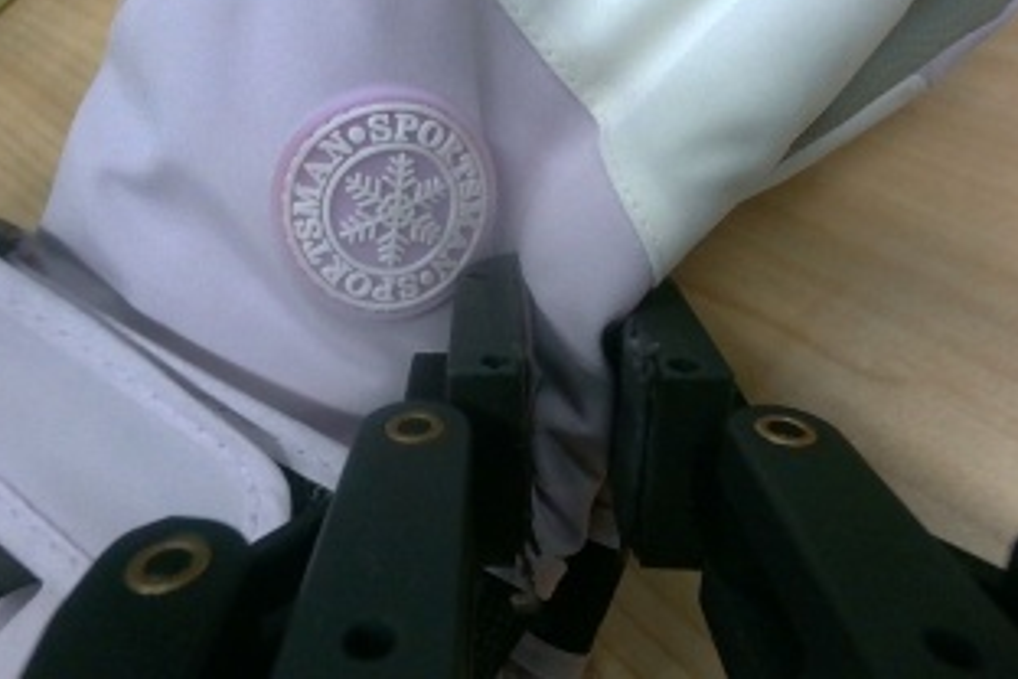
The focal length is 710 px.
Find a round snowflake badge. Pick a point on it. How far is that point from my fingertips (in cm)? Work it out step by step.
Where the fingertips would meet: pixel (543, 341), depth ~ 11.2 cm
Round snowflake badge: pixel (386, 197), depth ~ 9.1 cm
Forward = object depth - fingertip depth = 9.1 - 11.2 = -2.1 cm
Right of the fingertips ~ -2.2 cm
Down from the fingertips ~ -2.0 cm
Straight-line distance = sqrt(forward**2 + right**2 + down**2) = sqrt((-2.1)**2 + (-2.2)**2 + (-2.0)**2) = 3.6 cm
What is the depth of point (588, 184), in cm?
9.4
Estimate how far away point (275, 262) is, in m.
0.09
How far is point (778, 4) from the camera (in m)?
0.08
